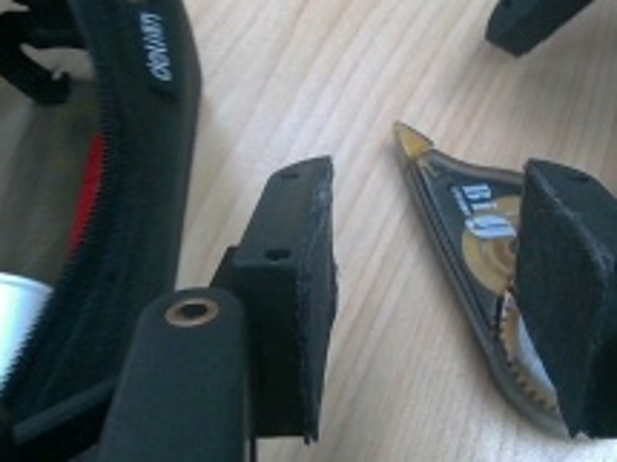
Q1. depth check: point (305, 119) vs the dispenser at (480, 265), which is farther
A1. Point (305, 119) is farther.

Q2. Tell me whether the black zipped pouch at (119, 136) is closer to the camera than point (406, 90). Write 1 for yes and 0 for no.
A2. 1

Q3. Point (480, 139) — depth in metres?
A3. Point (480, 139) sits about 0.193 m away.

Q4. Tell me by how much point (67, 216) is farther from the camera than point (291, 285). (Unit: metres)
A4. Point (67, 216) is farther by 0.116 m.

